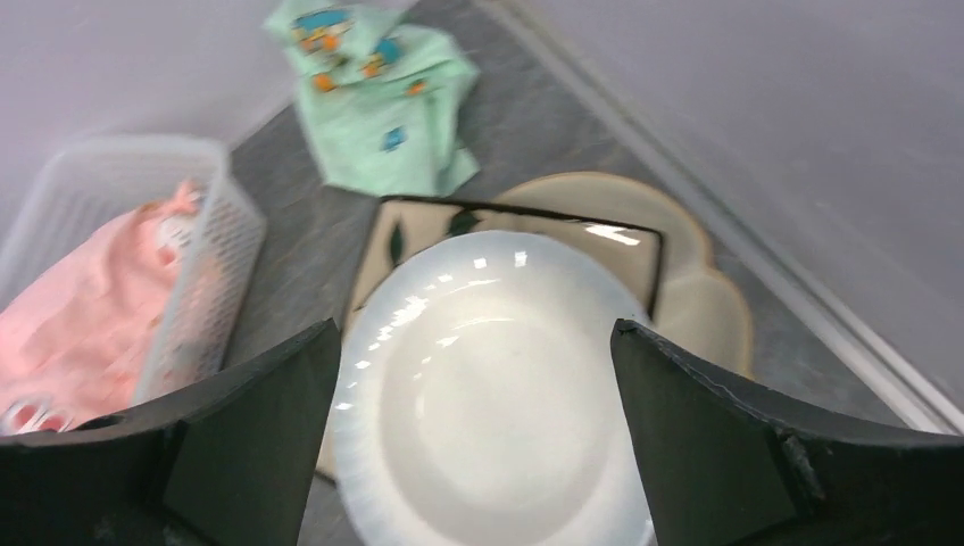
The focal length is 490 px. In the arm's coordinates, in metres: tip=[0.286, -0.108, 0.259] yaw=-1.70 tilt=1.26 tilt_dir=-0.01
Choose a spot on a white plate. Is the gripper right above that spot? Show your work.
White plate: at (483, 448)
Spot straight below the gripper: (561, 389)
Offset right in the image ~ -0.051 m
Offset up in the image ~ -0.032 m
Image right, in the arm's axes = (cos(yaw), sin(yaw)) = (cos(-1.70), sin(-1.70)) = (-0.129, -0.992)
Image up, in the arm's axes = (-sin(yaw), cos(yaw)) = (0.992, -0.129)
Move = offset right * image right + offset up * image up = -0.051 * (-0.129, -0.992) + (-0.032) * (0.992, -0.129) = (-0.025, 0.055) m
Target = tip + move = (0.286, -0.108) + (-0.025, 0.055) = (0.261, -0.053) m
Length of the move = sqrt((-0.025)**2 + 0.055**2) = 0.060 m
Lined up (within 0.02 m)? 0.060 >= 0.02, so no
